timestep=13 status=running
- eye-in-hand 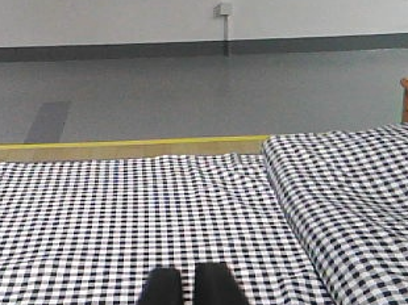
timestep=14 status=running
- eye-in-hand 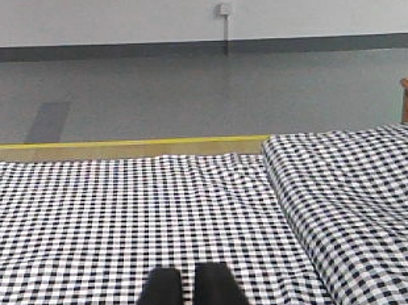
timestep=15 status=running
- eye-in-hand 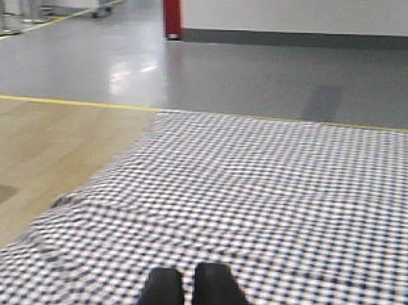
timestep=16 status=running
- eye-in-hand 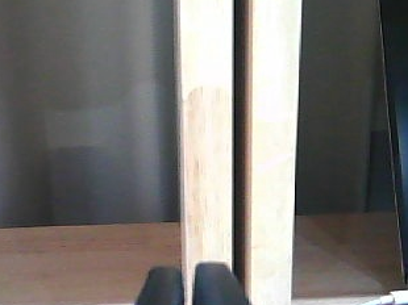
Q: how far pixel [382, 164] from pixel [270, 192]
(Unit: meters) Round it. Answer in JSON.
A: {"value_m": 0.4}
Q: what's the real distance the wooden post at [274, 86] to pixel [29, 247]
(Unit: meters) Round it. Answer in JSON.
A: {"value_m": 0.4}
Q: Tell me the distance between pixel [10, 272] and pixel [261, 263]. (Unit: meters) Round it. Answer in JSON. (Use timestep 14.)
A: {"value_m": 0.4}
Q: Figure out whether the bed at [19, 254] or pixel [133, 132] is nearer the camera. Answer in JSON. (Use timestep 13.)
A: {"value": "bed at [19, 254]"}
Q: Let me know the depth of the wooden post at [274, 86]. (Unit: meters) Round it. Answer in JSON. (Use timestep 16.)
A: {"value_m": 0.2}
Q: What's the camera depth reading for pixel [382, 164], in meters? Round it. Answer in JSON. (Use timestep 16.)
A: {"value_m": 0.6}
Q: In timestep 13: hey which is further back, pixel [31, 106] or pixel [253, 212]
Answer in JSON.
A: {"value": "pixel [31, 106]"}
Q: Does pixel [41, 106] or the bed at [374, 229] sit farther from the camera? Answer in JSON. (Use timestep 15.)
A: {"value": "pixel [41, 106]"}
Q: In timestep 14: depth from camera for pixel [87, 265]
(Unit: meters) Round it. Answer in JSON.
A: {"value_m": 1.1}
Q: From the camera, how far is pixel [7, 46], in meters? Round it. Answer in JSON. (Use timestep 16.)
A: {"value_m": 0.6}
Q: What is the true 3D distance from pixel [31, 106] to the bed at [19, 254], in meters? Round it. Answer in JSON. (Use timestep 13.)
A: {"value_m": 2.8}
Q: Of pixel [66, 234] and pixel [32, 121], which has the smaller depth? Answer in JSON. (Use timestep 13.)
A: {"value": "pixel [66, 234]"}
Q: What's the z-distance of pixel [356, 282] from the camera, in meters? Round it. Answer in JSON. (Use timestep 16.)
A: {"value_m": 0.5}
